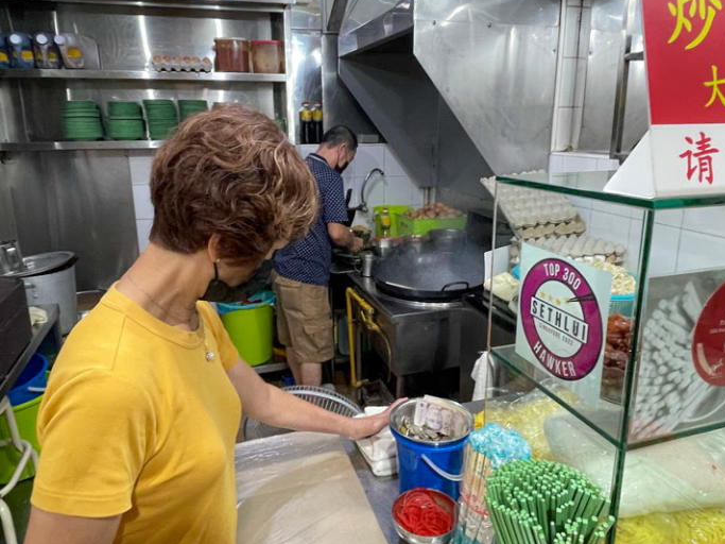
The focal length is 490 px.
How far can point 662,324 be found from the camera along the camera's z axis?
0.60m

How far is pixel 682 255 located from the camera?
0.65 metres

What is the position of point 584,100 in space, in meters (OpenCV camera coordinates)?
(1.11, -0.86, 2.43)

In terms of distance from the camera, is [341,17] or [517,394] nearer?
[517,394]

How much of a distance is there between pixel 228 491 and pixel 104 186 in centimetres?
293

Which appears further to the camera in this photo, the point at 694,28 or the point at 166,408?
the point at 166,408

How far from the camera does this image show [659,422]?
64cm

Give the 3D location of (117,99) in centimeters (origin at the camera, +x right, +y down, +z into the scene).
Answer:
(-163, -115, 318)

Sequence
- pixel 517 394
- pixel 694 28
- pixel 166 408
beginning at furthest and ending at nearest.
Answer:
pixel 517 394 > pixel 166 408 > pixel 694 28

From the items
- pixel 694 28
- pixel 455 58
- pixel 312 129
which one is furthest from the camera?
pixel 312 129

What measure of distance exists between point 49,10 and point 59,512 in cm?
346

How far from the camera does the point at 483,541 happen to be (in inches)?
32.3

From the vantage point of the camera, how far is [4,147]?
9.41ft

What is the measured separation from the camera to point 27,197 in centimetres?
313

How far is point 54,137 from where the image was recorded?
3.19m

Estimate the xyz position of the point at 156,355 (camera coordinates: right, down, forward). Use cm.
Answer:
(-31, 12, 73)

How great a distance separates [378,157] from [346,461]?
278 centimetres

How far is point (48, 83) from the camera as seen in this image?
3083 millimetres

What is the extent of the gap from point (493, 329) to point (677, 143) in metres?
0.49

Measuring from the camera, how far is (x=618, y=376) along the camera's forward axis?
0.63 meters

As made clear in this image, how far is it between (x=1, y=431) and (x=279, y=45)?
2596 millimetres

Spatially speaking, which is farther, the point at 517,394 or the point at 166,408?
the point at 517,394

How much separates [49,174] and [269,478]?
297 cm
